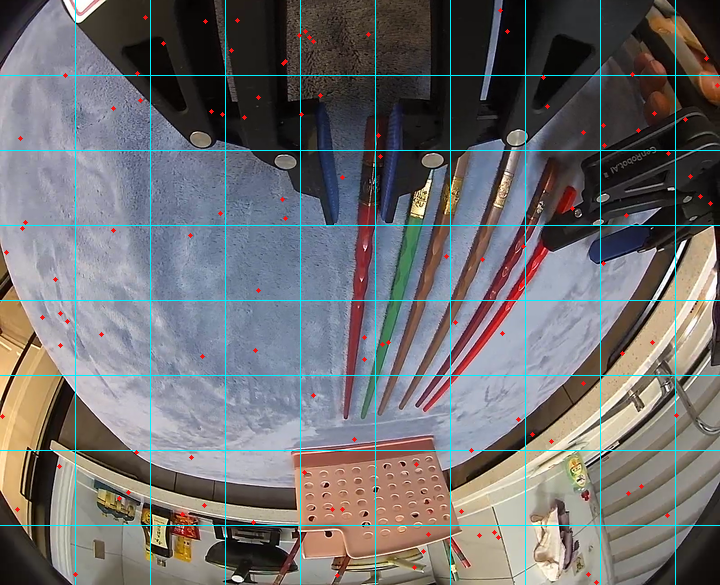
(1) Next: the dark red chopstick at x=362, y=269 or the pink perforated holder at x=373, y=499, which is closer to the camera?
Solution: The dark red chopstick
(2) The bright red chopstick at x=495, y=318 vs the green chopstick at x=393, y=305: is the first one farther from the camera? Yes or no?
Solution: Yes
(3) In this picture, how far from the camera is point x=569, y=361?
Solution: About 0.280 metres
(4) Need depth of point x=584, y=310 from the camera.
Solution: About 0.217 metres
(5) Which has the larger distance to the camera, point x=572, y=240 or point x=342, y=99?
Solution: Point x=572, y=240
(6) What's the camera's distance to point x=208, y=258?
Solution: About 0.127 metres
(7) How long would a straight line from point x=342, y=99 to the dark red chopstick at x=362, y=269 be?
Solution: About 0.084 metres
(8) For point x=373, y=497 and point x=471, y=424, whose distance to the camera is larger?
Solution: Point x=471, y=424
